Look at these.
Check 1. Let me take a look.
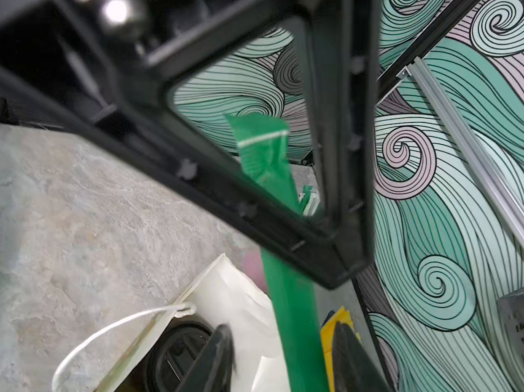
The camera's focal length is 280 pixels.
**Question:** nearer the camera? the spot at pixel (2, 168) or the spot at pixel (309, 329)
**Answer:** spot at pixel (309, 329)

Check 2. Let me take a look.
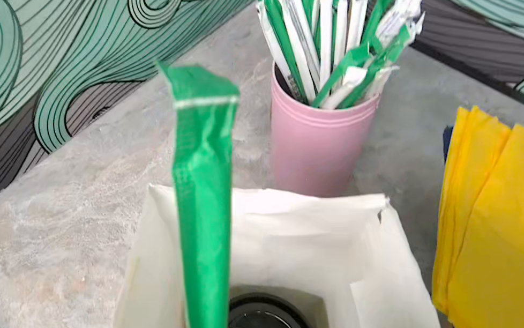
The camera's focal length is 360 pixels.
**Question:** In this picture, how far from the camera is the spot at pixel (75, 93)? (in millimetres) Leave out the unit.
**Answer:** 544

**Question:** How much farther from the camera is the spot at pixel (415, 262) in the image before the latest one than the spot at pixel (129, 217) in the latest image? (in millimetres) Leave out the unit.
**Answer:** 193

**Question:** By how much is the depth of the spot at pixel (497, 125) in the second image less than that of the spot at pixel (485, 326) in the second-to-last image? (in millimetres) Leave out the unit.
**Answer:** 134

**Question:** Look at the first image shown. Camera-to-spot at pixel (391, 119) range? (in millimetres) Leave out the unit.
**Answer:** 696

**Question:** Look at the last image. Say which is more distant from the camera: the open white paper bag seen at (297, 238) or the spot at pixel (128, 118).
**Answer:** spot at pixel (128, 118)

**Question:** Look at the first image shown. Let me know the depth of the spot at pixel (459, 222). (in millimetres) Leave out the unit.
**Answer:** 567

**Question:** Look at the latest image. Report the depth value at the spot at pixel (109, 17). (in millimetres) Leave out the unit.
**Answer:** 524

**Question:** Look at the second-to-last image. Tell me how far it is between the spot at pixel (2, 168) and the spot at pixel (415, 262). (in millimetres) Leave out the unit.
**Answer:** 803

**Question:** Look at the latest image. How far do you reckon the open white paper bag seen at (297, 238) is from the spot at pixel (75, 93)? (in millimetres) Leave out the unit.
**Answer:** 487

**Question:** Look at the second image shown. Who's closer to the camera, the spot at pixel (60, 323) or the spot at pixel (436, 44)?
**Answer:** spot at pixel (60, 323)

